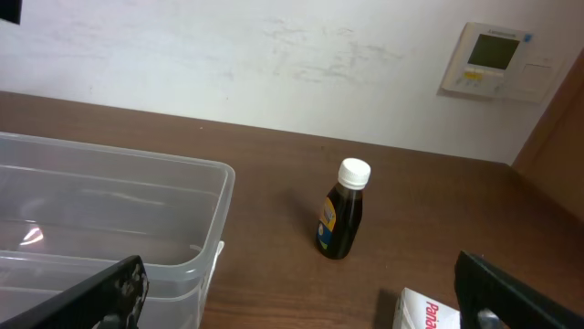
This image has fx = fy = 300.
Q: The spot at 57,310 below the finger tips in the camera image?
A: yes
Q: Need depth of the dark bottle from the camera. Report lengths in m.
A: 0.313 metres
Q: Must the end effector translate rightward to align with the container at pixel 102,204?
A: no
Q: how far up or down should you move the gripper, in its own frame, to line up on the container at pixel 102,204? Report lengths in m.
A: down: 0.089 metres
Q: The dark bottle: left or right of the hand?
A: right
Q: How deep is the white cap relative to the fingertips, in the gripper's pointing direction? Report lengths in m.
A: 0.194 metres
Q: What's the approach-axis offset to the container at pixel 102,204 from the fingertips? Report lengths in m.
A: 0.179 metres
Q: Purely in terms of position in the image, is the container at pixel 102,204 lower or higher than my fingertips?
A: higher
